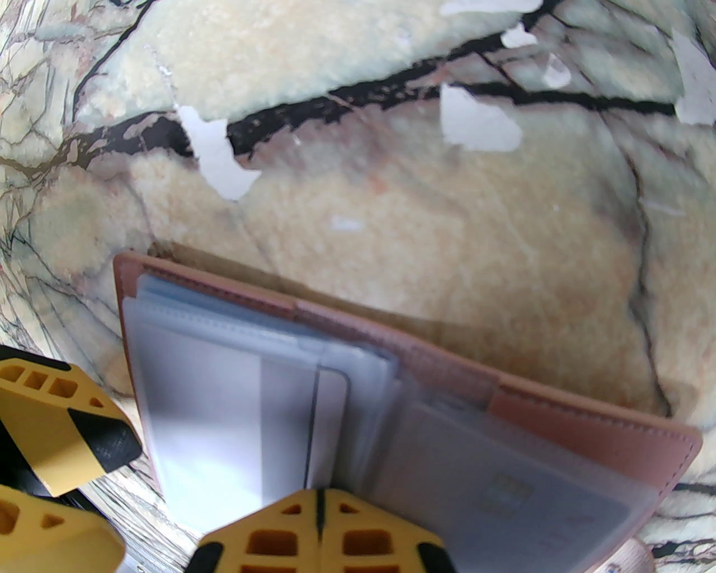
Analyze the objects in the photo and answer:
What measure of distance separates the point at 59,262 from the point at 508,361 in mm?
162

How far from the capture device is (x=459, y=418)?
0.064m

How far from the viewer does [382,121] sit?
6.3 centimetres

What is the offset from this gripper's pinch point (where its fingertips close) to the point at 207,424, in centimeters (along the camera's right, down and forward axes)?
(-3.3, -1.2, 0.3)

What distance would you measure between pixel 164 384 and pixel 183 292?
0.028 metres

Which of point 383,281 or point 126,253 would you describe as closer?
point 383,281

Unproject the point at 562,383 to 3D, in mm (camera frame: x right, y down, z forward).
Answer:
(48, 19, 61)

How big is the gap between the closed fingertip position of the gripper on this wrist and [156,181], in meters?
0.091

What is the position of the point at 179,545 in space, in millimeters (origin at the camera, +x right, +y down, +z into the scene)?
(-85, 151, 167)

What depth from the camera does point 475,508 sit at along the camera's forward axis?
6.3 cm

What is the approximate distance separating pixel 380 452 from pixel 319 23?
0.091 metres

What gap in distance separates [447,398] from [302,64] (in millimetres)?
71

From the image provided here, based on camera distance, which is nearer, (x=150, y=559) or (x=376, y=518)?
(x=376, y=518)

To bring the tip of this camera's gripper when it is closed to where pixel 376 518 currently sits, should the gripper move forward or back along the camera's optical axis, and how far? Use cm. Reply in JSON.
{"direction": "back", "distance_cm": 2.2}

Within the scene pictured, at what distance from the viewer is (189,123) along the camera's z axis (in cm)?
8.1

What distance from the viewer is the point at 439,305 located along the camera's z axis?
0.225 feet

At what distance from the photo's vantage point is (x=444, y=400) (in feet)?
0.217

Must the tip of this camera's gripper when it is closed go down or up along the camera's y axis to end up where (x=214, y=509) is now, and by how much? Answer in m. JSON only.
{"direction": "down", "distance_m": 0.029}

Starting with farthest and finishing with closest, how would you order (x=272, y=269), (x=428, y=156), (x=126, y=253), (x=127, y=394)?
(x=127, y=394) > (x=126, y=253) > (x=272, y=269) > (x=428, y=156)

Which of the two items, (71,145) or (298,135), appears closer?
(298,135)

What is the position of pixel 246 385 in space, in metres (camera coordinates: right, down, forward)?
(-0.017, 0.022, 0.083)

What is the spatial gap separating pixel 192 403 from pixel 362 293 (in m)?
0.055

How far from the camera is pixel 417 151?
2.45 inches

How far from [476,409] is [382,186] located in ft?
0.148

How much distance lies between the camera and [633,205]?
0.153 ft

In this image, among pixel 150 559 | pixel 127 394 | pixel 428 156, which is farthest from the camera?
pixel 150 559

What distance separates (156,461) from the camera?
11.2 cm
